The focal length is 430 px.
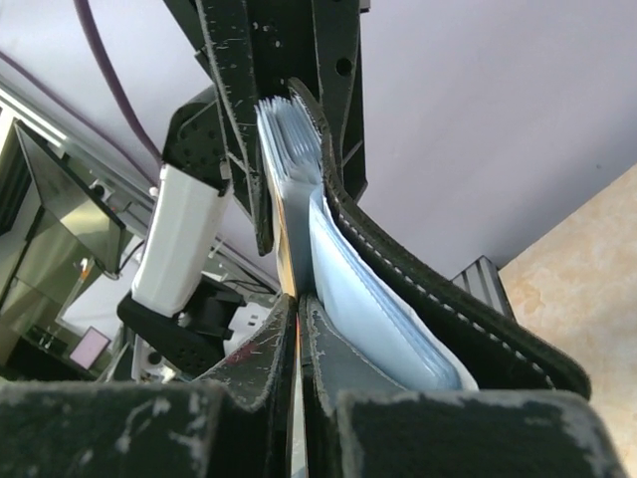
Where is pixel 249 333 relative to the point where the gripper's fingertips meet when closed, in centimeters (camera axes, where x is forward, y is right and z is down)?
(32.4, -7.0, 8.2)

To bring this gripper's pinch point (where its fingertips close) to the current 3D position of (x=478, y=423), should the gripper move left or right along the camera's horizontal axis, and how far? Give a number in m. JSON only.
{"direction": "right", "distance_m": 0.018}

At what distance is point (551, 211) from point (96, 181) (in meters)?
0.755

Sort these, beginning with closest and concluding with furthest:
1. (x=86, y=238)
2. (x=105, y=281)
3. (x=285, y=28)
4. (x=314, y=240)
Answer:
(x=314, y=240), (x=285, y=28), (x=86, y=238), (x=105, y=281)

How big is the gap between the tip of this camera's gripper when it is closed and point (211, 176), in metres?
0.227

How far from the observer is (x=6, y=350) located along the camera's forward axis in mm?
4318

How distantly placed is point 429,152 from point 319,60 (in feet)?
1.644

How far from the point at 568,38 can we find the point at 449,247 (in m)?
0.341

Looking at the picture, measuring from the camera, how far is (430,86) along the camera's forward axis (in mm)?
610

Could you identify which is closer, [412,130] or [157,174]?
[412,130]

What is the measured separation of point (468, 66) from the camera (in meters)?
0.590

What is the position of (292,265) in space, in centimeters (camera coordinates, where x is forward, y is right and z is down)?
(12.4, -0.8, 0.8)

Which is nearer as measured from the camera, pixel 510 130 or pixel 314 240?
pixel 314 240

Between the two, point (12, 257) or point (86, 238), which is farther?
point (12, 257)

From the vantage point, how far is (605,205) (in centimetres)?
56.7

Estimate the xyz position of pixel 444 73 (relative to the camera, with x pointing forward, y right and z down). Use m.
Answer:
(0.599, 0.174, -0.230)

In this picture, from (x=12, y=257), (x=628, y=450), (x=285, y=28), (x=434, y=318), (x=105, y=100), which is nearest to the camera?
(x=434, y=318)

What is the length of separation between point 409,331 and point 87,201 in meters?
0.650

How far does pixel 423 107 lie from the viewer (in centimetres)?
62.6

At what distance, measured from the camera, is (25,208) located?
161.91 inches

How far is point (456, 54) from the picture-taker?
1.919ft

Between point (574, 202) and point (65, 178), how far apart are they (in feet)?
2.498

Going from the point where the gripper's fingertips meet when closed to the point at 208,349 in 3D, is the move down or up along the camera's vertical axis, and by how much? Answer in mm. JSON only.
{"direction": "down", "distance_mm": 96}

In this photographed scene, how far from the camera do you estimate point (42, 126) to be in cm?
70.0

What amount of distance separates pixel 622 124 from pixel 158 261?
62.7 cm

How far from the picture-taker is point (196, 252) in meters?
0.416

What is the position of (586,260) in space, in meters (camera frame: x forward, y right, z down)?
(0.536, 0.333, 0.027)
